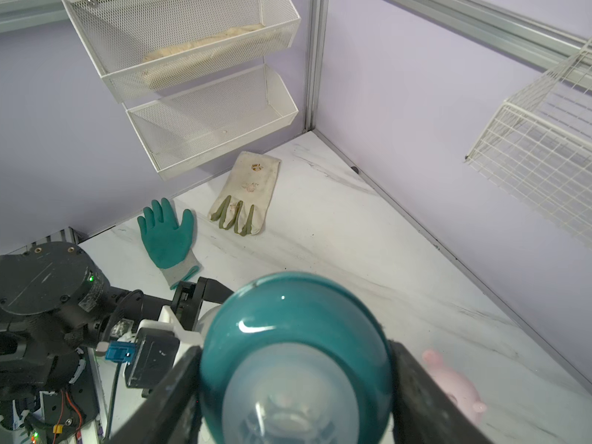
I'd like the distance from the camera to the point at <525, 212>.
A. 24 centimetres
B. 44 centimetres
B. 44 centimetres
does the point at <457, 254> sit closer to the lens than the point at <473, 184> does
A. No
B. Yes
A. No
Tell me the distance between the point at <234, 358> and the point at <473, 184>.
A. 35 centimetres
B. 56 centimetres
B. 56 centimetres
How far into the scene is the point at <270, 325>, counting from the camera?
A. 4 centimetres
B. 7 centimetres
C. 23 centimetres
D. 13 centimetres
B. 7 centimetres
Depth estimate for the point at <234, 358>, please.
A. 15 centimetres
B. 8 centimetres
B. 8 centimetres
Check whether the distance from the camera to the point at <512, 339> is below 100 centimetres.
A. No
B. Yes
B. Yes
